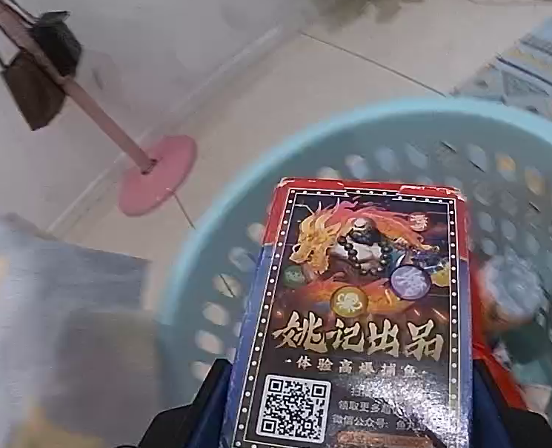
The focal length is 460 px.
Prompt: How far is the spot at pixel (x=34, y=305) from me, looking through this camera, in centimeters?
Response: 20.2

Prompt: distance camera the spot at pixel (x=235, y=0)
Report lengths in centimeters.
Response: 165.6

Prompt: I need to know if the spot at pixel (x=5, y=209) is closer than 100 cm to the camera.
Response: No

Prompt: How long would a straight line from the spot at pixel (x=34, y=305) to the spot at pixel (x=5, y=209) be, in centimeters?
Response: 181.1

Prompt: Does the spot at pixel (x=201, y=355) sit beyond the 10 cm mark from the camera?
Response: Yes

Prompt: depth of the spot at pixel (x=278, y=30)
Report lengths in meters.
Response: 1.796

